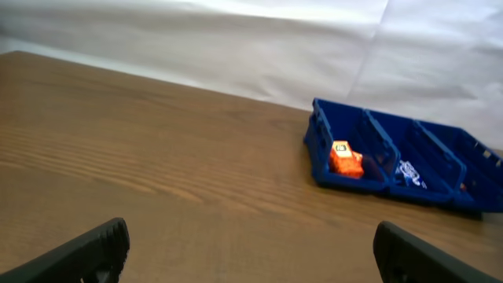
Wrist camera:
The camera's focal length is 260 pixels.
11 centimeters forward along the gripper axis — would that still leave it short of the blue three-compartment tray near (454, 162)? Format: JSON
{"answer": true}
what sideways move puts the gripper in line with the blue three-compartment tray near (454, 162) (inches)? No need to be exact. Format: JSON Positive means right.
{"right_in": 11}
